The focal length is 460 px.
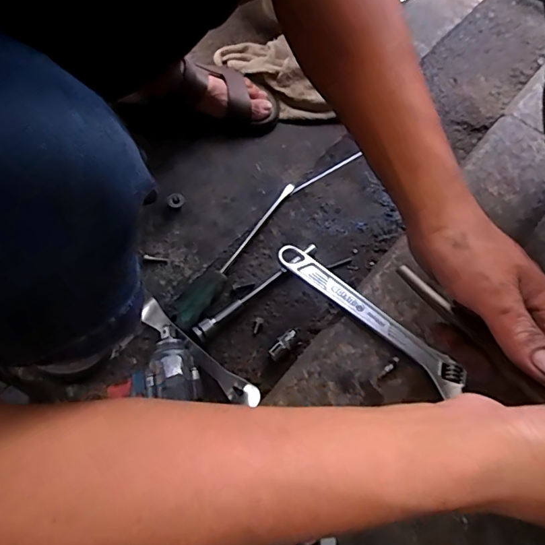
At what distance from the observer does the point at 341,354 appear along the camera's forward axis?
52.9cm

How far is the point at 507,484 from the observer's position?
0.668 feet

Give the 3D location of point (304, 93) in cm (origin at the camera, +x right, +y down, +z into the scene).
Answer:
(4.7, -27.2, 69.1)

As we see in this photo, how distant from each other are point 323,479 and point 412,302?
0.395 metres

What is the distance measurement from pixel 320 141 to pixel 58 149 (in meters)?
0.574

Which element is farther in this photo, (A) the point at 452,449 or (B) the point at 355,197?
(B) the point at 355,197

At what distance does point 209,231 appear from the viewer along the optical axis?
24.55 inches

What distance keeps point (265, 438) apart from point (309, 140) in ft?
1.833

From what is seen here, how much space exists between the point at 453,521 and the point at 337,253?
325mm

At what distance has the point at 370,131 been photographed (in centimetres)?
34.2

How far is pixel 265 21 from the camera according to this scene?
74.1 cm

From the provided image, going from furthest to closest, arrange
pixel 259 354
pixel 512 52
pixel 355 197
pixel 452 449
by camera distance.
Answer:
pixel 512 52, pixel 355 197, pixel 259 354, pixel 452 449

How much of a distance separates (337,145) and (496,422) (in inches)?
21.42

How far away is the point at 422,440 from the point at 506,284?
0.124 metres

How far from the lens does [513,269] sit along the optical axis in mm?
294

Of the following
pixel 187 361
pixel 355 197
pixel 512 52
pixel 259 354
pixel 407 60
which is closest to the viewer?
pixel 407 60

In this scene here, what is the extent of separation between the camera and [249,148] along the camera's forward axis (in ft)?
2.217

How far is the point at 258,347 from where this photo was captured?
0.567 m

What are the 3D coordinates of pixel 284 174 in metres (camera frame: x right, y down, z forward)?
(0.016, -0.145, 0.671)

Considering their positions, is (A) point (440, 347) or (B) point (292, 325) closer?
(A) point (440, 347)

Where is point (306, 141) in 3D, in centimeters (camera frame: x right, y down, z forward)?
(4.9, -20.0, 69.4)

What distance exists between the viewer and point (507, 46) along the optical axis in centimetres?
82.3

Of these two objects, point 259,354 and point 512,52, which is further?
point 512,52
